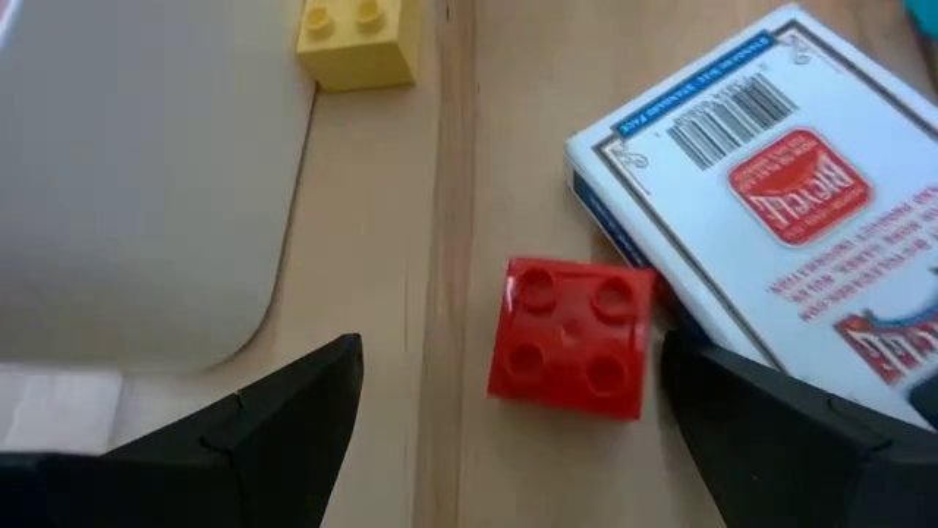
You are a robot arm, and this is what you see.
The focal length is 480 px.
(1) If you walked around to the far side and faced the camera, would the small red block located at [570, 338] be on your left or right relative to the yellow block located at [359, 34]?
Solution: left
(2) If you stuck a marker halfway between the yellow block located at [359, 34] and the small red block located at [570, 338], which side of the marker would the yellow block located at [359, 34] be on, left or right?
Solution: left
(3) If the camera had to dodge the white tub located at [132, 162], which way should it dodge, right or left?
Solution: right
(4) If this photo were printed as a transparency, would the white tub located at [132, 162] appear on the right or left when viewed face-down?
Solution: right
